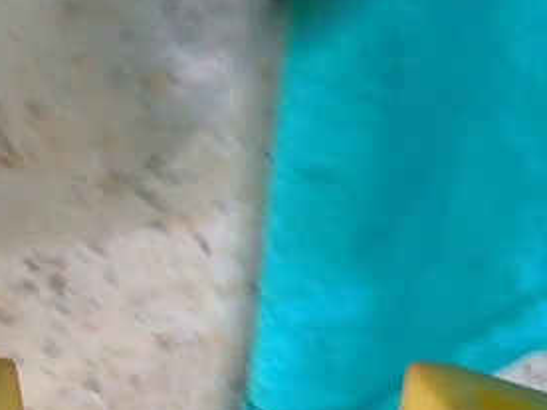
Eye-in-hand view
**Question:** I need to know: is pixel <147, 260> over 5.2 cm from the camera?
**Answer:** Yes

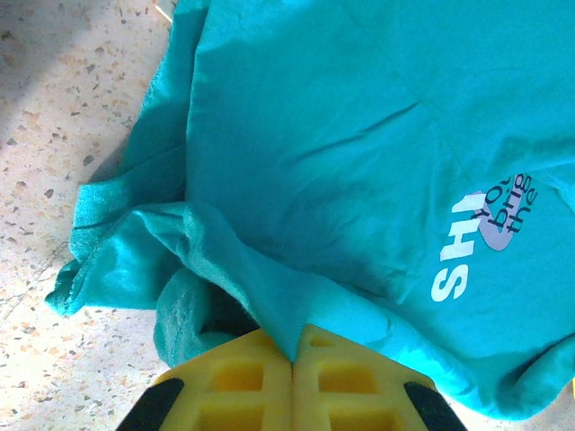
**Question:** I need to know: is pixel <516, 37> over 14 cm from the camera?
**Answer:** Yes

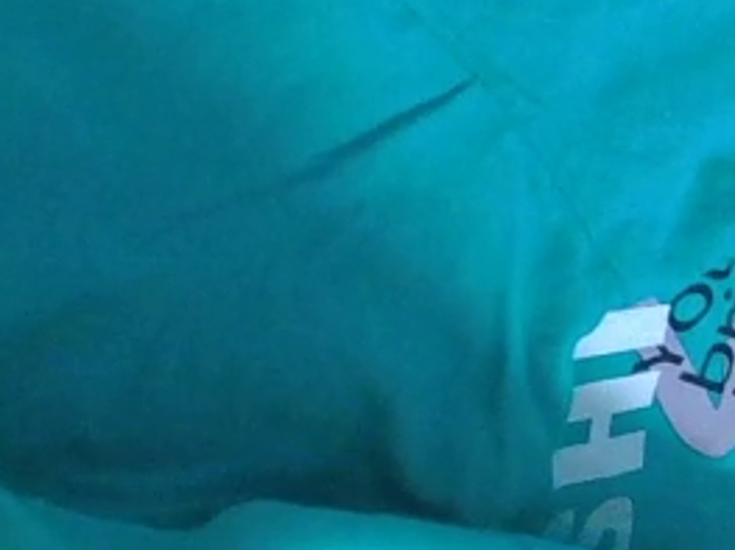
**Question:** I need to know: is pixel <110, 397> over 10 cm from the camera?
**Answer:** Yes

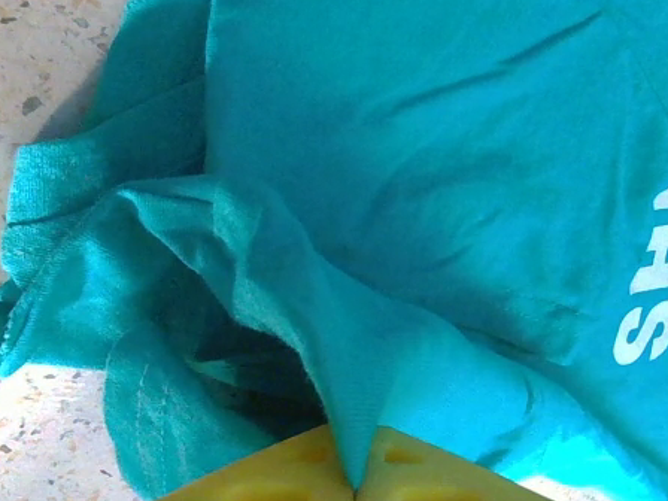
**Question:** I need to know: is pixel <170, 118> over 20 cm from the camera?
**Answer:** No

